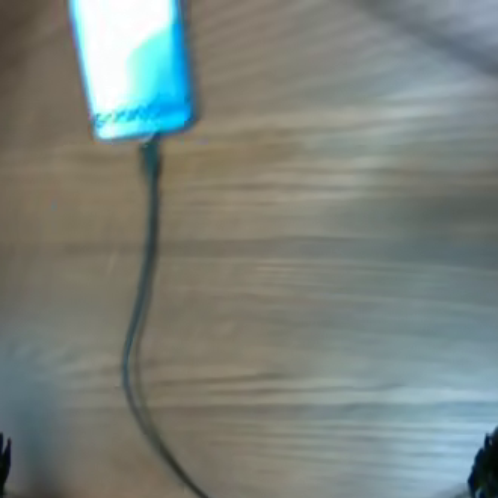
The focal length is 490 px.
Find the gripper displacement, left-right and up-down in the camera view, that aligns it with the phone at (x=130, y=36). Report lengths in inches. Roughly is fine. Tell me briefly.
3 in to the left and 3 in up to line up with the phone at (x=130, y=36).
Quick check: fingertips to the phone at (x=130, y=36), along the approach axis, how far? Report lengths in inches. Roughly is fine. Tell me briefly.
That'd be 10 in.
